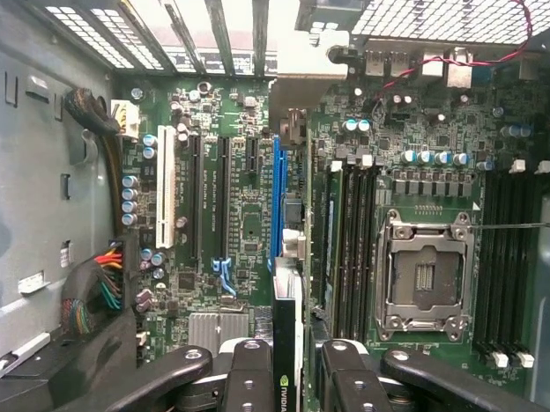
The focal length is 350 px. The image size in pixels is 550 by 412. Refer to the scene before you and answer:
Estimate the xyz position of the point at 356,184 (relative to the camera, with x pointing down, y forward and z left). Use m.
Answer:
(-0.016, 0.257, -0.060)

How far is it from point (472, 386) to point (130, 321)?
205 millimetres

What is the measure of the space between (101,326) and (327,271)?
0.490 ft

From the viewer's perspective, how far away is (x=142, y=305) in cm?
24.7

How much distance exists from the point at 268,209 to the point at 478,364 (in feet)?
0.688

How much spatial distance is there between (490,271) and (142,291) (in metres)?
0.268

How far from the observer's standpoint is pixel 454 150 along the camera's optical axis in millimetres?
264

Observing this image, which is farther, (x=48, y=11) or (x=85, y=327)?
(x=85, y=327)

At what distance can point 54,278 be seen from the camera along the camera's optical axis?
0.186m

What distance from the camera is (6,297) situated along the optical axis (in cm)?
15.0

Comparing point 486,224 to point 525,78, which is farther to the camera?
point 486,224

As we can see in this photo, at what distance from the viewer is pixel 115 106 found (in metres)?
0.226

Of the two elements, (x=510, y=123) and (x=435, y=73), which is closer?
(x=435, y=73)

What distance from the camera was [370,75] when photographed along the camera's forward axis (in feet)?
0.799

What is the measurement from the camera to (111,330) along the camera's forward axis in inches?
7.94

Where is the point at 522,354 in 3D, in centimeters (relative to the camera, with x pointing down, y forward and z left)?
(11.4, 26.2, -18.9)

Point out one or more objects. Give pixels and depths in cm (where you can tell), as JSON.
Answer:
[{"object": "empty CPU socket", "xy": [426, 278], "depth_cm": 26.7}, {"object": "gpu", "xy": [286, 334]}]

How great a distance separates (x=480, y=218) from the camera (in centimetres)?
26.9
